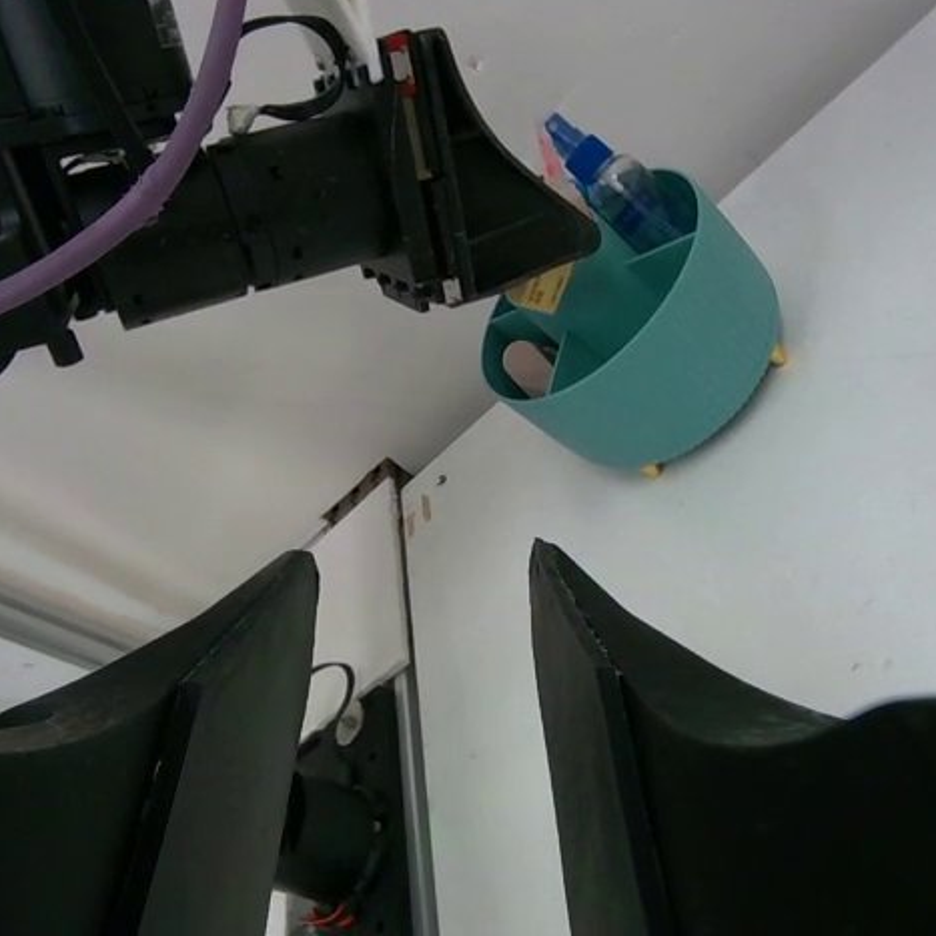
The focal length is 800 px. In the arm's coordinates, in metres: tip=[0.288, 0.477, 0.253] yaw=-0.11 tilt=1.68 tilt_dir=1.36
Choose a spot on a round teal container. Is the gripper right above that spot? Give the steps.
Round teal container: at (668, 333)
Where the gripper would land: (922, 891)
Offset right in the picture ≈ 0.017 m (as if seen from straight overhead; perspective puts the point's pixel left of the landing spot)
Offset up in the picture ≈ 0.210 m
Picture right, in the arm's axes = (cos(yaw), sin(yaw)) = (cos(-0.11), sin(-0.11)) = (0.994, -0.110)
Picture up, in the arm's axes = (-sin(yaw), cos(yaw)) = (0.110, 0.994)
Move = offset right × picture right + offset up × picture up = 0.017 × (0.994, -0.110) + 0.210 × (0.110, 0.994) = (0.040, 0.207) m
Target = tip + move = (0.288, 0.477) + (0.040, 0.207) = (0.328, 0.684) m
Length of the move = √(0.040² + 0.207²) = 0.211 m
Lined up (within 0.02 m)? 0.211 ≥ 0.02, so no
